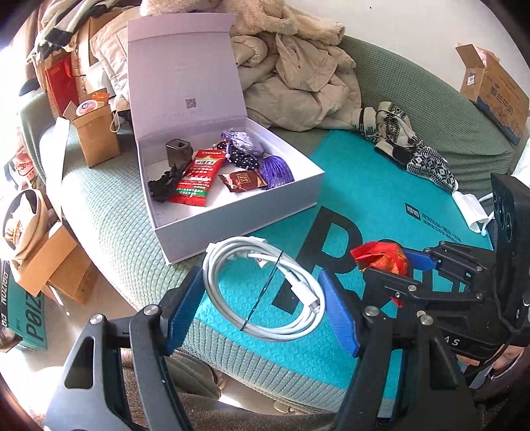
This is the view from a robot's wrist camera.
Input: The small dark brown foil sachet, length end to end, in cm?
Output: 7.2
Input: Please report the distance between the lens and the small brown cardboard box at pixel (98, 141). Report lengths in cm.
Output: 35.5
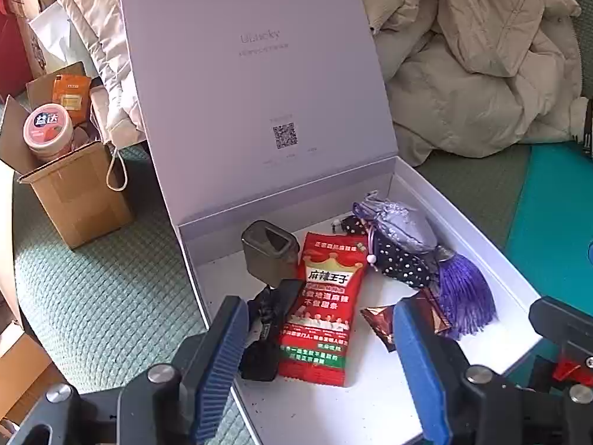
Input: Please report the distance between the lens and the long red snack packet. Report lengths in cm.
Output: 31.6
